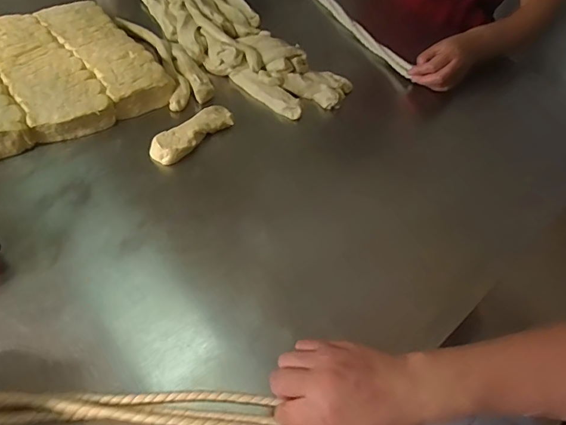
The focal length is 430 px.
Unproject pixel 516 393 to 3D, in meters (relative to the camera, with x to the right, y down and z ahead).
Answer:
(0.194, 0.152, 0.380)

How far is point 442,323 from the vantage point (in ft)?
4.847

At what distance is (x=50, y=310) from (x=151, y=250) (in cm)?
13.4

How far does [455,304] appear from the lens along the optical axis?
56.70 inches

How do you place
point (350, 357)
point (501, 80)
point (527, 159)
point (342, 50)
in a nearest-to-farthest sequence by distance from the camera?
point (350, 357)
point (342, 50)
point (501, 80)
point (527, 159)

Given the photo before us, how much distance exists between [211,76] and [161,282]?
43.2 centimetres

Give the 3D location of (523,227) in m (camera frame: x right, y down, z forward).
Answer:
(0.699, 0.043, 1.326)

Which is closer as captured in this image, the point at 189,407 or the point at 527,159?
the point at 189,407

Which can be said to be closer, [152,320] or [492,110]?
[152,320]

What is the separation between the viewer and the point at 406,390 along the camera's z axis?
39.8cm

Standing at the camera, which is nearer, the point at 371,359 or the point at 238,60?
the point at 371,359

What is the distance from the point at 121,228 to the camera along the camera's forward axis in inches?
22.03

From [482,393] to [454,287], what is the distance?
3.649ft

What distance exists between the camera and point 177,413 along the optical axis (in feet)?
1.411

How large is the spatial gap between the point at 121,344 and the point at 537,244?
1.257 metres

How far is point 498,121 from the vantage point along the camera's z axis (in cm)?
119.6

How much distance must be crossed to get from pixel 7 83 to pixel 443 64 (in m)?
0.704

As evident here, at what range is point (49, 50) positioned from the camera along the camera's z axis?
682 millimetres

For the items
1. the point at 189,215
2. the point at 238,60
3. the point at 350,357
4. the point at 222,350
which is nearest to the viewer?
the point at 350,357

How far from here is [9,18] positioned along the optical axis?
71.0 cm

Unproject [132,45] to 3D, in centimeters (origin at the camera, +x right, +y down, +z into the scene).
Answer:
(-26.2, -28.9, 72.8)

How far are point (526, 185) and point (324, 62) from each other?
69.7 centimetres

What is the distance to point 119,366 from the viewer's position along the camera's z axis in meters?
0.461
